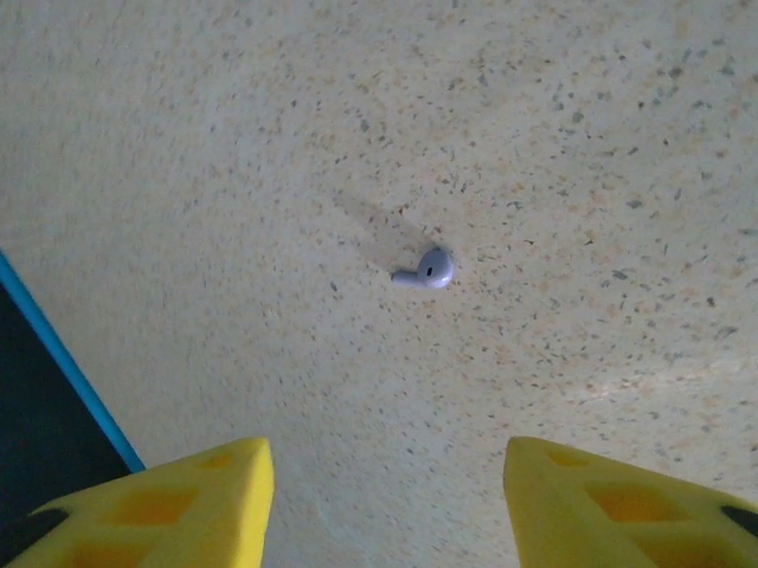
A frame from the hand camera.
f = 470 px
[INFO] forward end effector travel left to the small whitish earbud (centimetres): 11.1
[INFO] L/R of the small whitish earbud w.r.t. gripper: right
